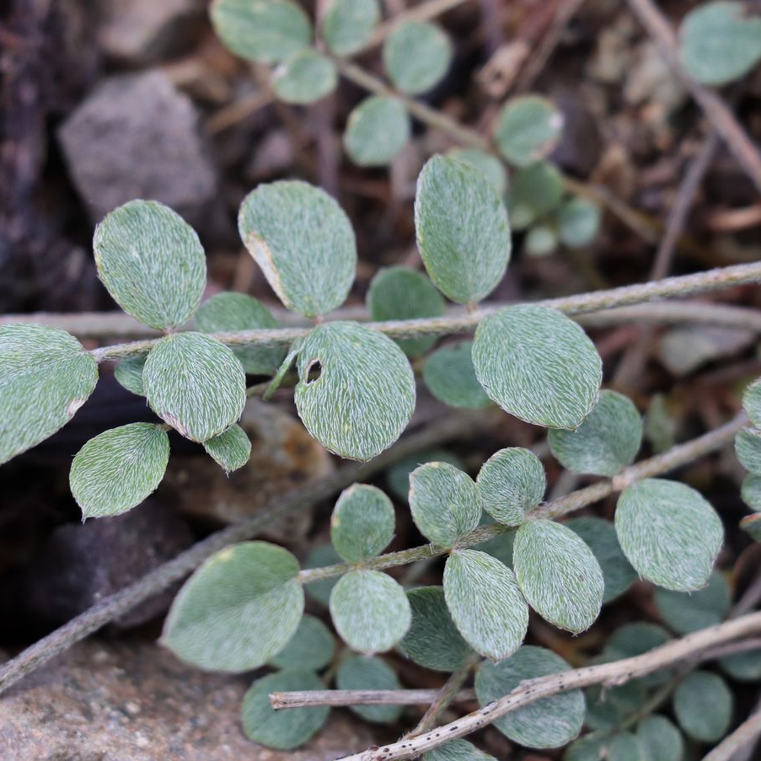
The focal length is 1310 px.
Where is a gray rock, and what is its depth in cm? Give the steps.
Pixel: (139, 147)
Endpoints: (71, 115), (215, 184)
Size in pixels = sqrt((215 - 71)^2 + (184 - 115)^2) = 160 px
Real size: about 1.7 cm
Depth = focal length * real size / size in pixels = 1310 * 1.7 / 160 = 13.9 cm
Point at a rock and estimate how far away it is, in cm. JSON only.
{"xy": [93, 724], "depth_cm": 10.5}
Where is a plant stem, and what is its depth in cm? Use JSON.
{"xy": [577, 680], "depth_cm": 10.1}
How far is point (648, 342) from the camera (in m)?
0.139
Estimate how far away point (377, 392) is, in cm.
9.5
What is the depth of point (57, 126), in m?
0.143
